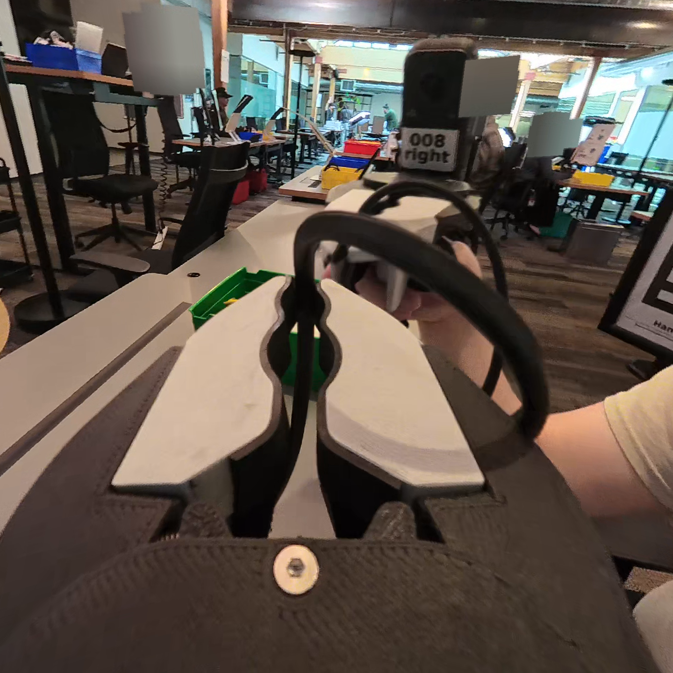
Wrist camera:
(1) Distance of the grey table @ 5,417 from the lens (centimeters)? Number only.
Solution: 45.4
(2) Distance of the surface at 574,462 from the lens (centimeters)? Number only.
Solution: 39.7
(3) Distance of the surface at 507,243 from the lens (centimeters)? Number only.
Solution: 436.2
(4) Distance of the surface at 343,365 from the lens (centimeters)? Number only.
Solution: 9.0
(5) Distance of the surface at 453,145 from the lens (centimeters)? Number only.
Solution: 25.5
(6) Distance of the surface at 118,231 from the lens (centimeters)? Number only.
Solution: 272.4
